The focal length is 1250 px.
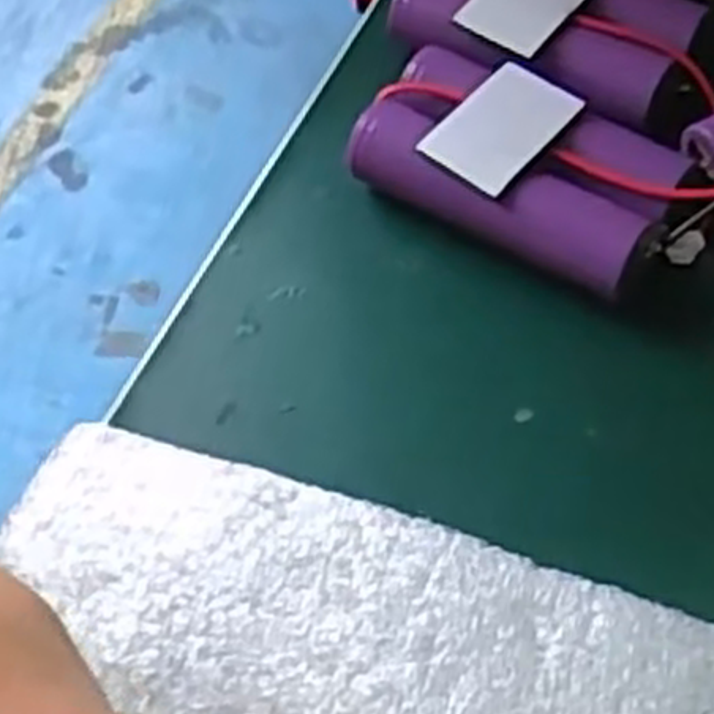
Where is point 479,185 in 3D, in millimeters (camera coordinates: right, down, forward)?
(24, -34, 245)

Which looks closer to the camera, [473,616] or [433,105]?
[473,616]

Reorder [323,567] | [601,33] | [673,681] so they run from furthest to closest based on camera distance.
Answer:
[601,33]
[323,567]
[673,681]

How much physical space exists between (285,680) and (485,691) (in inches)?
1.30

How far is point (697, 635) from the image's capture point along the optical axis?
200 millimetres

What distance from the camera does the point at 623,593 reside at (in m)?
0.206

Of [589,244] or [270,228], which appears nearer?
[589,244]

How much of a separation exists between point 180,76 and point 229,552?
115.5 centimetres

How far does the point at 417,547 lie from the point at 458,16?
121 mm

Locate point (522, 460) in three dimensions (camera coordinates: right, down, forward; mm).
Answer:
(31, 19, 229)

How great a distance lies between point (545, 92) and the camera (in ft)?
0.833

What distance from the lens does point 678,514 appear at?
218 millimetres

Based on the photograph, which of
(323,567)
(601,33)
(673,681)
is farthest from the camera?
(601,33)

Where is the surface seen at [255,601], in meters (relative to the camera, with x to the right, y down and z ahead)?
(-0.017, 0.042, 0.216)

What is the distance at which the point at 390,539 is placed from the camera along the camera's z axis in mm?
218

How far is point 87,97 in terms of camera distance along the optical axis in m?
1.335

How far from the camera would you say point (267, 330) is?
0.845 ft

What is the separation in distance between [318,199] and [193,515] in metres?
0.080

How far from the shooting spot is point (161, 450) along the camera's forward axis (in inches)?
9.53

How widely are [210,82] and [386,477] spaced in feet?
3.707

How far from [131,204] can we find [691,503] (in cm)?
107.3

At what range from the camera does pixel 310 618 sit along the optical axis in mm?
212

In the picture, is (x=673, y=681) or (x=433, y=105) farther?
(x=433, y=105)
